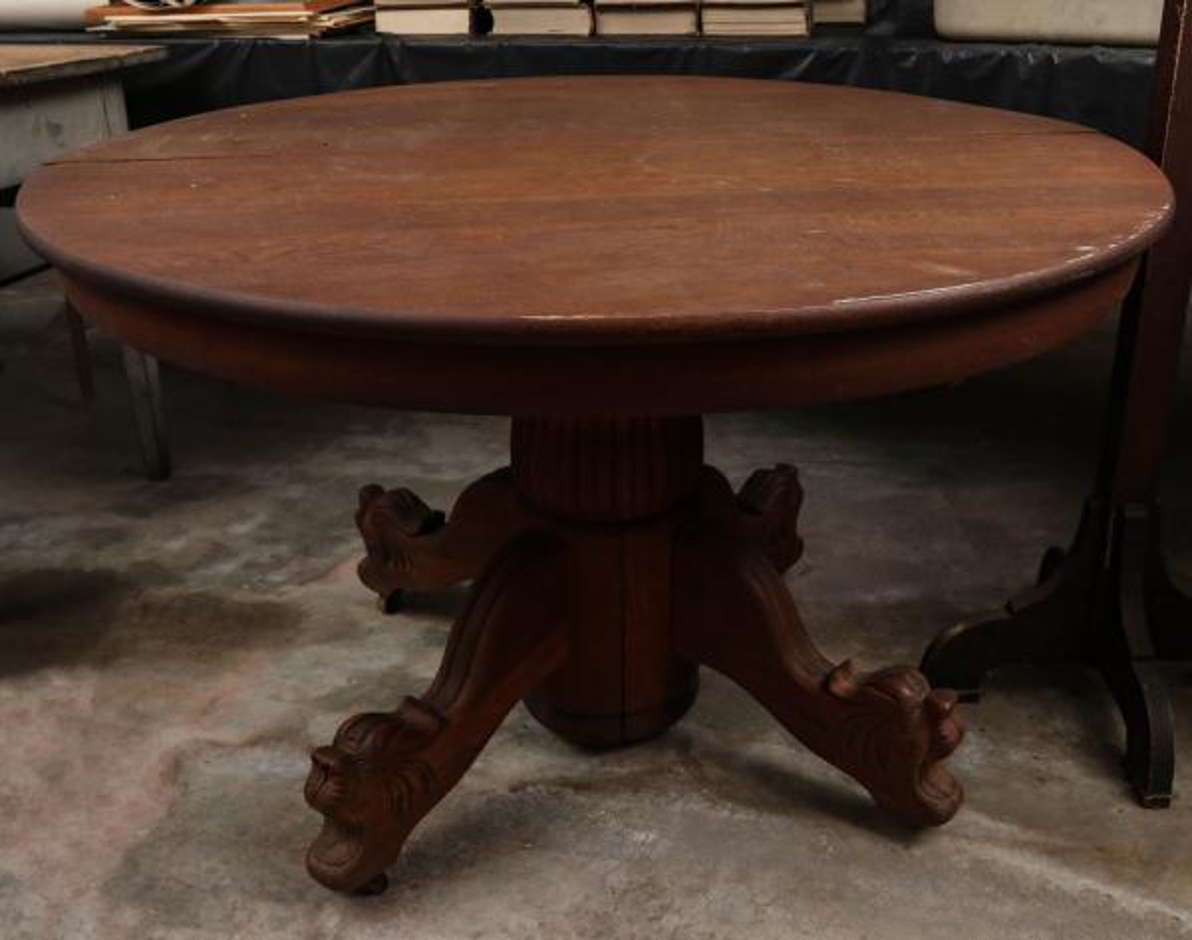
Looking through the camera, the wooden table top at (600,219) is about 1.99 m away.
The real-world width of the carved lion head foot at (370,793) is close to 0.14 m.
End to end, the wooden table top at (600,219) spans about 1.18 m.
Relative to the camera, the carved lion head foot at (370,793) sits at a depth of 2.23 m.
